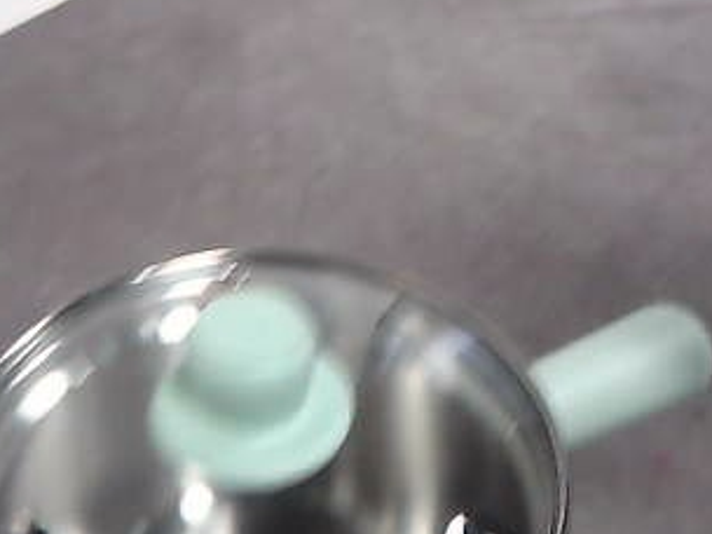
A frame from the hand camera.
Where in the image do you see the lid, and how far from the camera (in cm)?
(249,382), 25 centimetres
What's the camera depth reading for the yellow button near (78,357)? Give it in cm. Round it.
I can't answer that: there isn't a yellow button in the photo.
